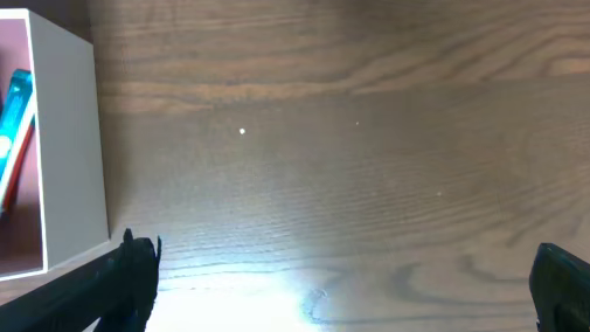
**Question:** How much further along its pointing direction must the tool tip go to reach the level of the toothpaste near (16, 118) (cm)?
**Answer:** That'd be 23cm.

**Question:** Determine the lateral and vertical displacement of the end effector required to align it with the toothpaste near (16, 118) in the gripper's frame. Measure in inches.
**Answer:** Shift 11in to the left and 2in down.

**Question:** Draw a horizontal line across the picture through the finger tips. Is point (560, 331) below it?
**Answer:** Yes.

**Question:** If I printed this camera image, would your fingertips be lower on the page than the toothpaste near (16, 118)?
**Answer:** Yes.

